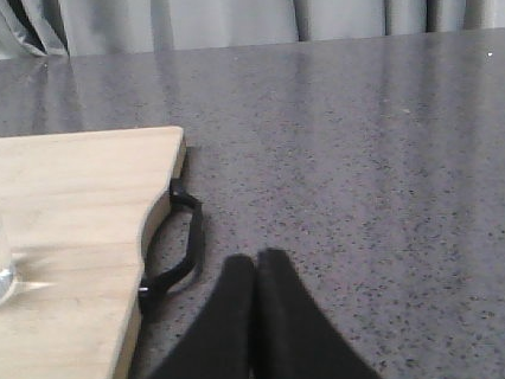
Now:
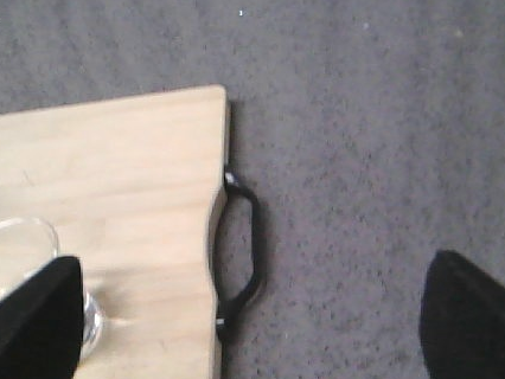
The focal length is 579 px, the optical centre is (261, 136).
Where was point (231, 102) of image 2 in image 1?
[188, 145]
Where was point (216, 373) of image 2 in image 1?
[131, 329]
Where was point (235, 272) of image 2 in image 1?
[168, 265]
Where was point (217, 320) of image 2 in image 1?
[141, 287]
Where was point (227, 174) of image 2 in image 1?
[173, 187]
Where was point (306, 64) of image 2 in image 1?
[264, 125]
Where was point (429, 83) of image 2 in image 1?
[378, 140]
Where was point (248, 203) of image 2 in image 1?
[190, 214]
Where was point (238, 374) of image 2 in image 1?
[156, 345]
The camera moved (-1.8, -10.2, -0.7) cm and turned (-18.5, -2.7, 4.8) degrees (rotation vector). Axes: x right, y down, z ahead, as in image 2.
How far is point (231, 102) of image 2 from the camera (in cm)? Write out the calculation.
Same point in image 1: (188, 145)
Lens distortion: small
Corrected for the turn = (188, 145) rotated by (18.5, 2.7, -4.8) degrees = (206, -42)
Shift in y = -42 - 102 = -144 px
Pixels from centre = -42 - 136 = -178 px
Depth = (focal length · move down - pixels from centre · move ahead) / shift = (579 · (-10.2) - (-178) · (-0.7)) / (-144) = (-5905.8 - 124.6) / (-144) = -6030.4 / (-144) = 41.9 cm
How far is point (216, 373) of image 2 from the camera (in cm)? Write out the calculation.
Same point in image 1: (131, 329)
Lens distortion: small
Corrected for the turn = (131, 329) rotated by (18.5, 2.7, -4.8) degrees = (174, 143)
Shift in y = 143 - 373 = -230 px
Pixels from centre = 143 - 136 = 7 px
Depth = (focal length · move down - pixels from centre · move ahead) / shift = (579 · (-10.2) - 7 · (-0.7)) / (-230) = (-5905.8 - (-4.9)) / (-230) = -5900.9 / (-230) = 25.7 cm
